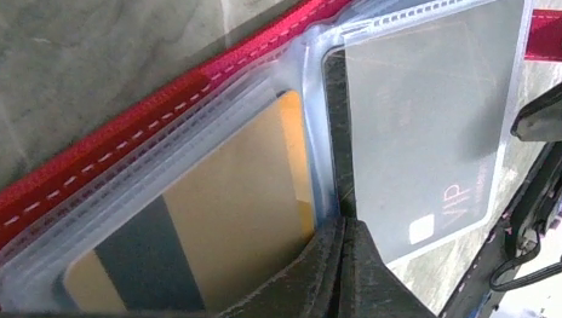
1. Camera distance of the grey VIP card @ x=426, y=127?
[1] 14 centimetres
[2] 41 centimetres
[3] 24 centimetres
1
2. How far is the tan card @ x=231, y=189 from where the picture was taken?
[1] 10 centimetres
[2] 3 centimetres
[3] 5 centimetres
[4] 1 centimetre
1
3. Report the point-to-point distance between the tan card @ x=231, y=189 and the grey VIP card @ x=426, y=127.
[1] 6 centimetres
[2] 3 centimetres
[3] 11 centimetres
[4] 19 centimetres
1
